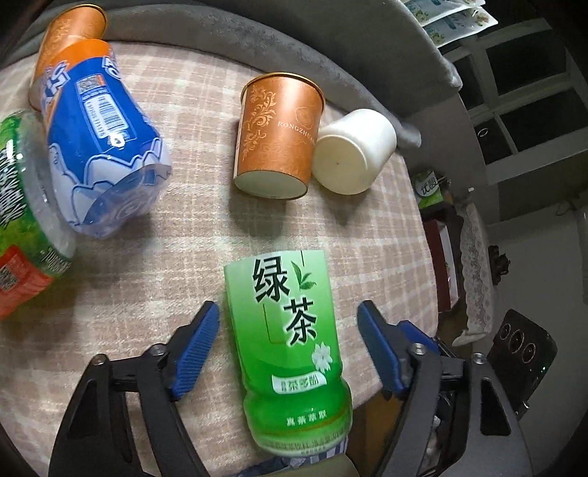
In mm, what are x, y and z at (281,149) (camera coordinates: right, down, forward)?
(-5, -58, 129)

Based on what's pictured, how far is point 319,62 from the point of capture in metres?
0.214

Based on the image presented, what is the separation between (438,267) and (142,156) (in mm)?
763

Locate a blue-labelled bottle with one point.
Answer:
(103,146)

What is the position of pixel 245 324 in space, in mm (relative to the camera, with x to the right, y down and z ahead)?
(-21, 39, 102)

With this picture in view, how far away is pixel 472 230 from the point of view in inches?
31.88

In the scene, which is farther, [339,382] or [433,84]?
[433,84]

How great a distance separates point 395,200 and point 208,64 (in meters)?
0.315

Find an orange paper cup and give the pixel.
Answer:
(279,135)

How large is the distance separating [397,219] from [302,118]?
23.4 centimetres

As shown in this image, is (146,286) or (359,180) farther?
(359,180)

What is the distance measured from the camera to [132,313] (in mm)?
102

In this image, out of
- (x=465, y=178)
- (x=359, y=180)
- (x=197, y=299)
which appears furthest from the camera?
(x=465, y=178)

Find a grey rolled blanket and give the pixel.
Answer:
[257, 33]

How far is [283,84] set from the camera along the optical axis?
0.428 ft

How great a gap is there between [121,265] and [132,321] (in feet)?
0.108

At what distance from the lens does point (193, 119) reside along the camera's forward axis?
0.152 meters

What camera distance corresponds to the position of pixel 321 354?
0.316 feet

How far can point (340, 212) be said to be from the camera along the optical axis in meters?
0.227

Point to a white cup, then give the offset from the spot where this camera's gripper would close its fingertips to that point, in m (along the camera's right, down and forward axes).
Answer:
[352,150], offset (0.052, -0.111, 0.039)

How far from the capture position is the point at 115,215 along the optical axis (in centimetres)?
8.1
